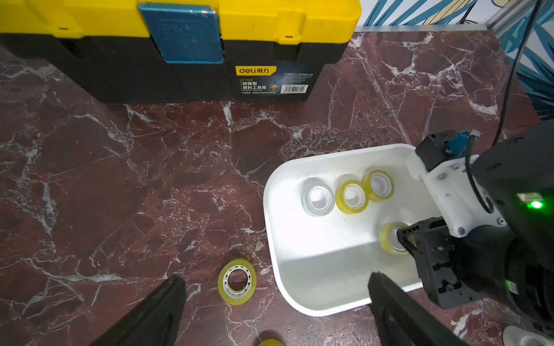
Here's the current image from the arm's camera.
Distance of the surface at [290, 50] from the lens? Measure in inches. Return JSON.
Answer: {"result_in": 9.0}
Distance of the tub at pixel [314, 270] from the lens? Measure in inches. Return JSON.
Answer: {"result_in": 10.7}
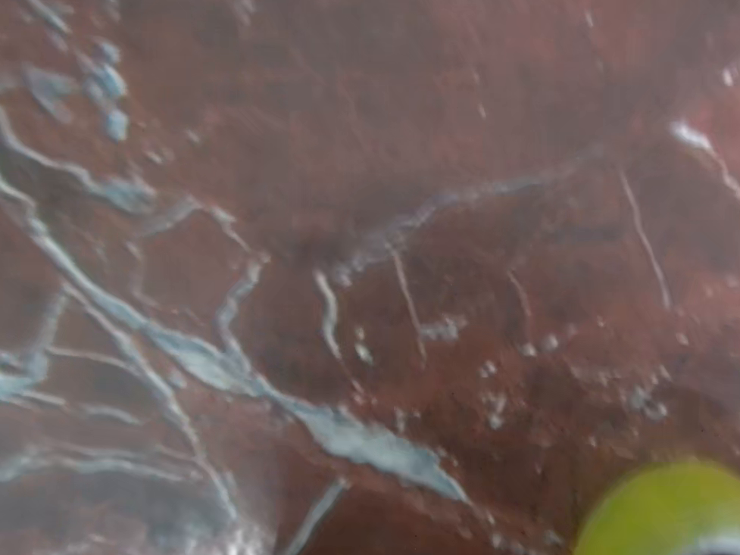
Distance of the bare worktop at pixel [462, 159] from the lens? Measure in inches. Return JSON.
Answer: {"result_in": 3.6}
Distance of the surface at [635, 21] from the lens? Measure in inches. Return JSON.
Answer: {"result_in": 3.4}
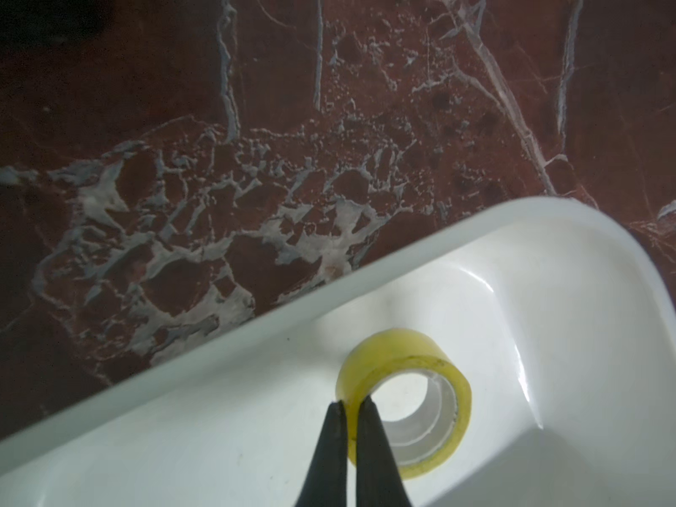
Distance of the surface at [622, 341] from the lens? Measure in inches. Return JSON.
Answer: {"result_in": 3.9}
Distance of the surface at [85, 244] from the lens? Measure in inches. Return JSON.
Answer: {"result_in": 4.7}
